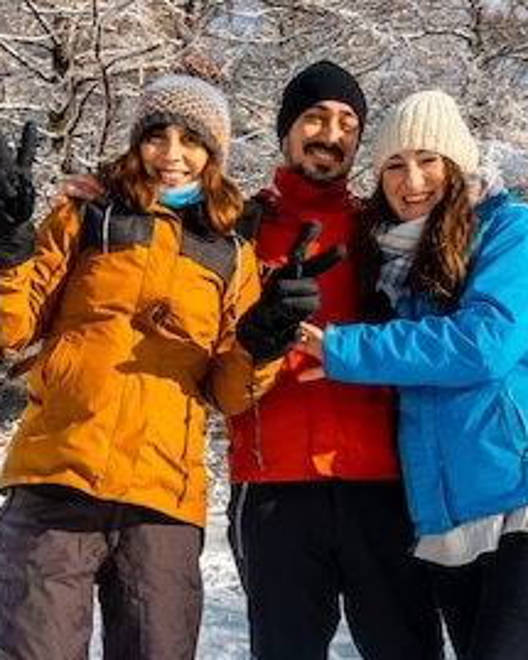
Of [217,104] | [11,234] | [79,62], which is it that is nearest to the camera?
[11,234]

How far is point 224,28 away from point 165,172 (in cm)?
959

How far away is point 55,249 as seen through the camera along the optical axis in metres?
2.47

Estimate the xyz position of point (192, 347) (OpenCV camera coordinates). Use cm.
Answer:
(-19, 5, 246)

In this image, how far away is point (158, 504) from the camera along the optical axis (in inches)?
91.5

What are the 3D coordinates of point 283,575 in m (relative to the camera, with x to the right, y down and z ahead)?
(0.05, 0.64, 2.44)

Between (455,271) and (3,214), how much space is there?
1117 mm

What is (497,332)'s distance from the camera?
2231 mm

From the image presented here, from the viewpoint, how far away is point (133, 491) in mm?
2289

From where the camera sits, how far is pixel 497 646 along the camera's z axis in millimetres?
2091

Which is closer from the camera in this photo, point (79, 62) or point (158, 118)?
point (158, 118)

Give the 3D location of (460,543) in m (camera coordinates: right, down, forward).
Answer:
(0.46, 0.51, 2.20)

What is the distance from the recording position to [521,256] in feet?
7.78

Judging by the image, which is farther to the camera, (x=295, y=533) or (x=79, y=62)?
(x=79, y=62)

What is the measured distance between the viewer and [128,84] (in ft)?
32.0

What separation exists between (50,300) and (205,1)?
956 centimetres

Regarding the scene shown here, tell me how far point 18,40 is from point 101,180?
23.2 ft

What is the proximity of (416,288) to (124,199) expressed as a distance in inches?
31.8

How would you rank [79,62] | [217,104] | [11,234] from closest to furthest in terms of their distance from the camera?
[11,234] → [217,104] → [79,62]

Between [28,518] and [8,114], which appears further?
[8,114]

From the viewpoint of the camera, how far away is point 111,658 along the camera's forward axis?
7.60ft

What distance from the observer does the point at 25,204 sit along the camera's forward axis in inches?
87.7

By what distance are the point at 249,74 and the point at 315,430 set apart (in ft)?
32.6
